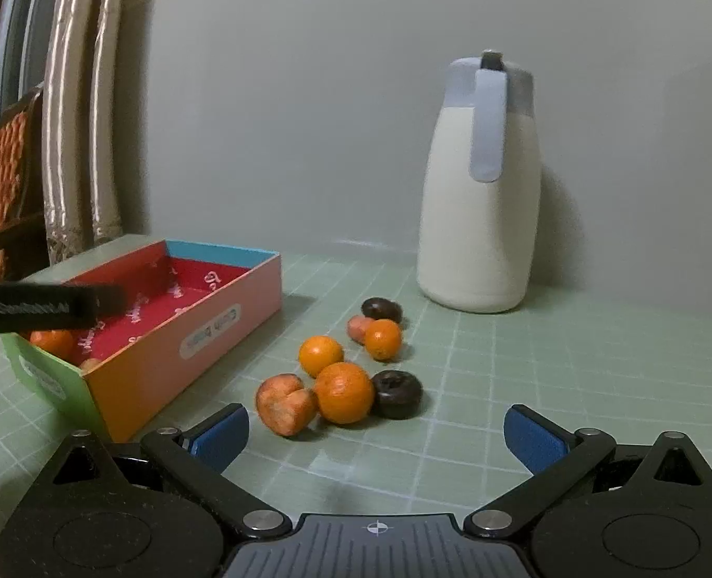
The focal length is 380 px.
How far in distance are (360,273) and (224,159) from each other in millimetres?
338

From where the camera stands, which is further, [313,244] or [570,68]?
[313,244]

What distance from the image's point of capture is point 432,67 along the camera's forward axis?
46.9 cm

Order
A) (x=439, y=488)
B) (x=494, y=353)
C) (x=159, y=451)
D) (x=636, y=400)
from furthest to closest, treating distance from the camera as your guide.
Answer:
(x=494, y=353) > (x=636, y=400) > (x=439, y=488) > (x=159, y=451)

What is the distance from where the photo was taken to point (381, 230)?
1.874 ft

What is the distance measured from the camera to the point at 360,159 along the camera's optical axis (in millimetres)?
549

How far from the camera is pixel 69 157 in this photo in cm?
59.3

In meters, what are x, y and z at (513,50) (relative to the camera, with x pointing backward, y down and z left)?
(-0.421, -0.324, -0.204)

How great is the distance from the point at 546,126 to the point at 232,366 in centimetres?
46.7

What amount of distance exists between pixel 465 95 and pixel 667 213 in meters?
0.34

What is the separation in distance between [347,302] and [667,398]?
335mm

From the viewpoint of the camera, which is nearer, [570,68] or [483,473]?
[483,473]

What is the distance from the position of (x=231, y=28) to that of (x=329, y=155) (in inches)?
12.25

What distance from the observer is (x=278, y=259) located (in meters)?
0.37

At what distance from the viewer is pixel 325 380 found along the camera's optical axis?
0.759 feet

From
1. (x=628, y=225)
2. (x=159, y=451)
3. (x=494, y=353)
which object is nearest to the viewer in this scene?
(x=159, y=451)

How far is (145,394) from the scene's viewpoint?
0.729 feet

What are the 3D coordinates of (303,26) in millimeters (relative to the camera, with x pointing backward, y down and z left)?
(-506, -411, 86)

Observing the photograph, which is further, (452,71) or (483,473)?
(452,71)

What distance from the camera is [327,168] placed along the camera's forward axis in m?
0.57

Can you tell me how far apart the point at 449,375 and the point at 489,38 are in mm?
442

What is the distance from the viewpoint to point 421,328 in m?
0.37

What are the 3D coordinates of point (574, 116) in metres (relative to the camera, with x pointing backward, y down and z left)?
(-0.422, -0.234, -0.282)
